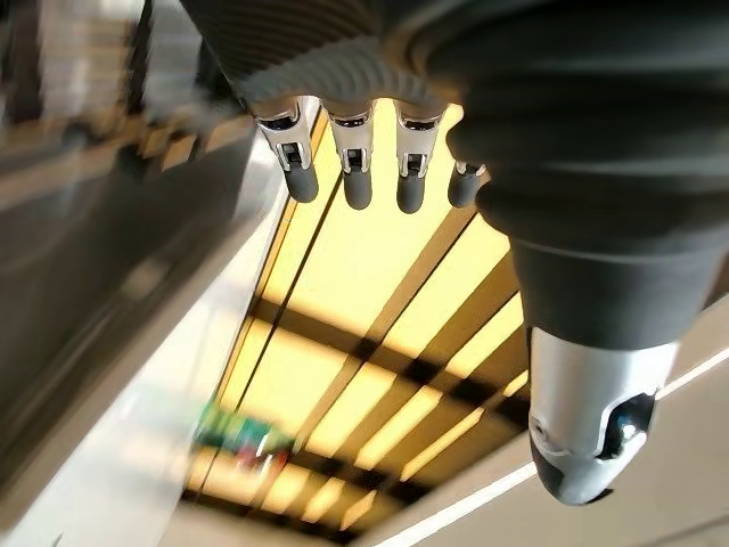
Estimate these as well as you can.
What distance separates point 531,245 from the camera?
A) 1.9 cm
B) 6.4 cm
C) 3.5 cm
B
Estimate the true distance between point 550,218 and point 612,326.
2.3 cm
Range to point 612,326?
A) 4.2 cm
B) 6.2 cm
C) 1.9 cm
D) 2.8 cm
B
